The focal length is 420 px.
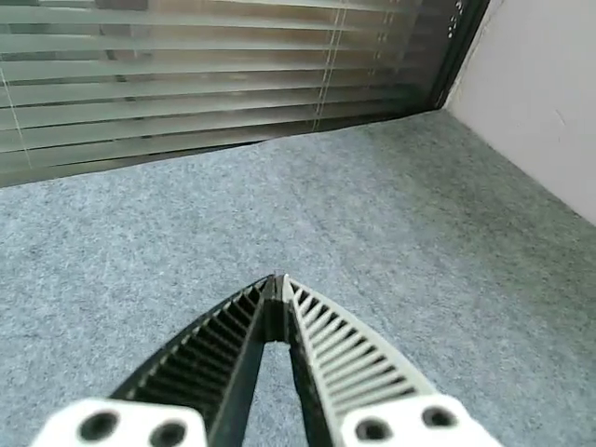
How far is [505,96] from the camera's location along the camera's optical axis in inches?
26.08

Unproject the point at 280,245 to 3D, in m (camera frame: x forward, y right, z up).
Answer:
(0.435, -0.011, -0.029)

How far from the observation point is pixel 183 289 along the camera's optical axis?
375mm

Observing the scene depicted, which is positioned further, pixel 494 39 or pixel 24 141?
pixel 494 39

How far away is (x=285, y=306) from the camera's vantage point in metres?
0.117

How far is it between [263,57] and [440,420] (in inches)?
22.21

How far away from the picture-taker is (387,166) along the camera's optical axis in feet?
1.884

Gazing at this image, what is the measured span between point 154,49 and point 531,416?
53.0 centimetres

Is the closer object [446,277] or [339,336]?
[339,336]

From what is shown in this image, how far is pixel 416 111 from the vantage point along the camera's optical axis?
79.0 cm

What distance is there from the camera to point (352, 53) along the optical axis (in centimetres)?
64.0

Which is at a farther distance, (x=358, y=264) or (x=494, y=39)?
(x=494, y=39)

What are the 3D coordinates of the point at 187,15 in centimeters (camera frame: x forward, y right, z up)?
(49.3, -12.1, 23.6)

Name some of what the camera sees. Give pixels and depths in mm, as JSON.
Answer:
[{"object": "white wall", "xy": [531, 92], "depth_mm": 623}]

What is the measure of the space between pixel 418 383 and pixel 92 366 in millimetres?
295

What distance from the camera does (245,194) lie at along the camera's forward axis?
0.483 m

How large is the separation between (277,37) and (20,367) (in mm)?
472

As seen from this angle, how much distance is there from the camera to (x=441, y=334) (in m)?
0.386
